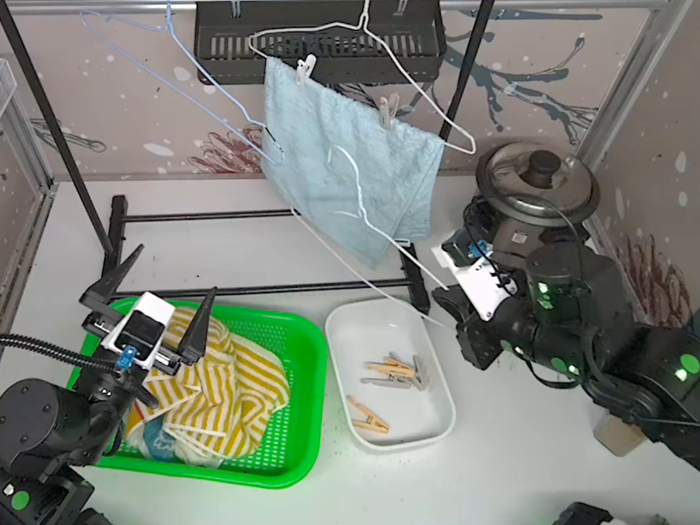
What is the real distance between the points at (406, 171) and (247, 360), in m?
0.390
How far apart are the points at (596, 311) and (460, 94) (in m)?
0.450
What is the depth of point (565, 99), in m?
1.138
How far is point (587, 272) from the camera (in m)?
0.464
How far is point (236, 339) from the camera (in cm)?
92.9
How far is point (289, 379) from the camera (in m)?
0.929
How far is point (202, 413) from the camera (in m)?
0.807
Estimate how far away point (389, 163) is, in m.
0.857
